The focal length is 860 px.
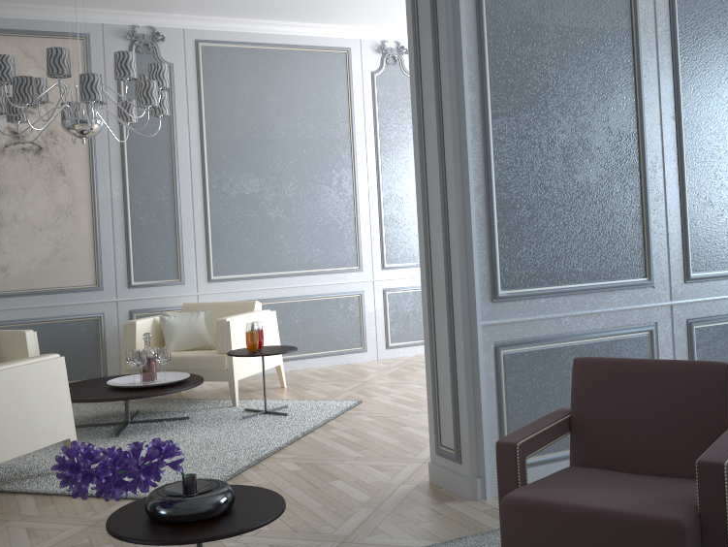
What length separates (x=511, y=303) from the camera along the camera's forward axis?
3338 millimetres

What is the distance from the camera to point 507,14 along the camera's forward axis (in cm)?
331

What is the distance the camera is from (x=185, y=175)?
645 centimetres

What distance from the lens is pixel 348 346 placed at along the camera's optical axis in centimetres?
704

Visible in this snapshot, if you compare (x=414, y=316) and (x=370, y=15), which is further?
(x=414, y=316)

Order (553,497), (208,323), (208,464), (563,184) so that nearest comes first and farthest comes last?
(553,497), (563,184), (208,464), (208,323)

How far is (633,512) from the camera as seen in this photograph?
195 centimetres

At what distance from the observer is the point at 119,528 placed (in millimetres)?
1965

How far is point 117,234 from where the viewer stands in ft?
20.5

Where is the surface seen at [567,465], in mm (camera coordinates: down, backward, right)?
(765, -3461, 815)

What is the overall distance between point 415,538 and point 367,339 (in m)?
4.21

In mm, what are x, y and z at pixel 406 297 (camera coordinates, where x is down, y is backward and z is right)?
(199, -7261, 361)

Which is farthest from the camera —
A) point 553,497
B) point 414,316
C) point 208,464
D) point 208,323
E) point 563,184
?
point 414,316

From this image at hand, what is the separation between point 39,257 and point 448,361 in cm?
374

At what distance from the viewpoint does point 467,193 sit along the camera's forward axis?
3.25m

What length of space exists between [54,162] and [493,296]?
3.94 m

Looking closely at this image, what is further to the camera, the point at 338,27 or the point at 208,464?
the point at 338,27

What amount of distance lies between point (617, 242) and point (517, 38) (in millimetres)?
944

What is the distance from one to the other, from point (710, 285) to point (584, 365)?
1564mm

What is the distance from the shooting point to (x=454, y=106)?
3231 mm

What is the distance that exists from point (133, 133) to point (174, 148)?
32cm

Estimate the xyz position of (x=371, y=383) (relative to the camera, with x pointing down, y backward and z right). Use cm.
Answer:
(76, -602, 6)

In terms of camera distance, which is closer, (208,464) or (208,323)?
(208,464)
